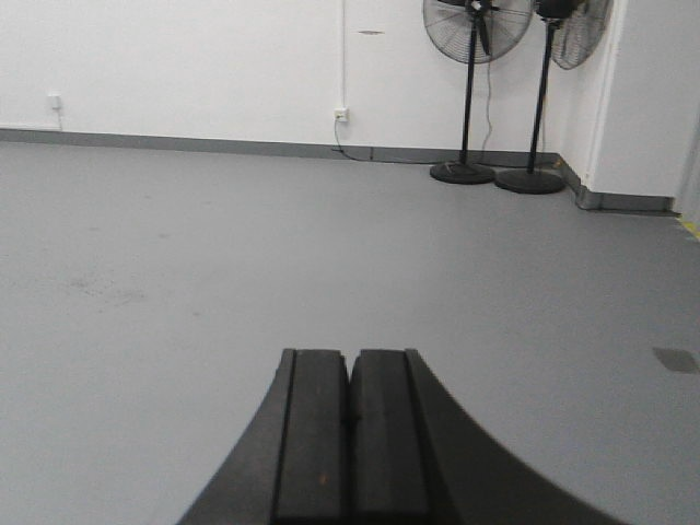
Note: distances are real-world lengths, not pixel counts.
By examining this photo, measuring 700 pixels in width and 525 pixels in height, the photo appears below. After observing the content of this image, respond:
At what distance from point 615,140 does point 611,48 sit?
42.5cm

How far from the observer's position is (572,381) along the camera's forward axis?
1563 millimetres

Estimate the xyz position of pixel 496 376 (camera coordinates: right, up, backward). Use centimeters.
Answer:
(42.4, -38.1, -157.8)

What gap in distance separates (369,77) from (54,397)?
8.603 feet

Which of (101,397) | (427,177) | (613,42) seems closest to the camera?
(101,397)

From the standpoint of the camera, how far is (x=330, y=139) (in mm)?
3650

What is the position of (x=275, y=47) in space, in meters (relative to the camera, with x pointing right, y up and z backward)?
(-0.474, 1.265, -3.472)

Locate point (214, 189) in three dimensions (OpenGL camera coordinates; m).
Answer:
(-0.763, 0.317, -3.081)

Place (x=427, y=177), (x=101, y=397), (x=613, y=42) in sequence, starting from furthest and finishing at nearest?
(x=427, y=177) > (x=613, y=42) > (x=101, y=397)

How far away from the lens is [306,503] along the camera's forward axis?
9.2cm

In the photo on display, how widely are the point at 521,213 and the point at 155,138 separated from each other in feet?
8.443

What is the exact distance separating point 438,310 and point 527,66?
78.43 inches

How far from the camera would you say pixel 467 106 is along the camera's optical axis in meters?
3.239

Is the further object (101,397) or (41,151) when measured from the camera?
(41,151)

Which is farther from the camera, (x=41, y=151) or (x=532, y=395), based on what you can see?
(x=41, y=151)

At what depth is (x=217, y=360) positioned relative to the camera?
164.4 cm

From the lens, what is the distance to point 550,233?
2529mm

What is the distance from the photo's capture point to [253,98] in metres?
3.635

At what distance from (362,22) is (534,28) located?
1.005 meters

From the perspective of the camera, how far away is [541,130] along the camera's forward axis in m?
3.374

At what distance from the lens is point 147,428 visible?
4.559 feet

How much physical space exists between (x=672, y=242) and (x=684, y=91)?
2.299 ft

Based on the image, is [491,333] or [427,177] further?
[427,177]
